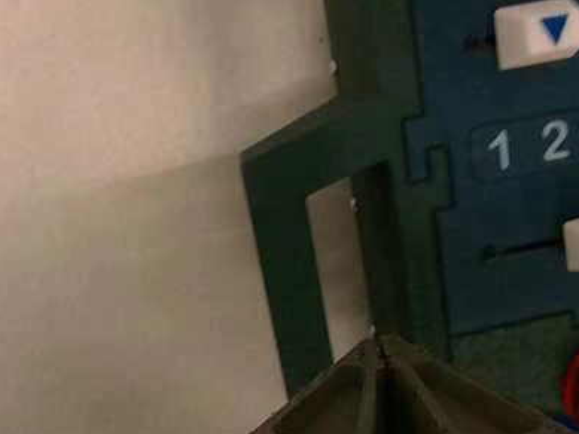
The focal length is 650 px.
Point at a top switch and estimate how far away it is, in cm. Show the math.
Location: (539, 28)
Edges: (534, 1), (544, 61)
Size in pixels = sqrt((544 - 534)**2 + (61 - 1)**2) = 61 px
Actual size ~ 1.4 cm
Depth = focal length * actual size / size in pixels = 650 * 1.4 / 61 = 14.9 cm
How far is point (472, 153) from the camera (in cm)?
17.6
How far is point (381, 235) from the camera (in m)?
0.193
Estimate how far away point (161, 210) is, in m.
0.246
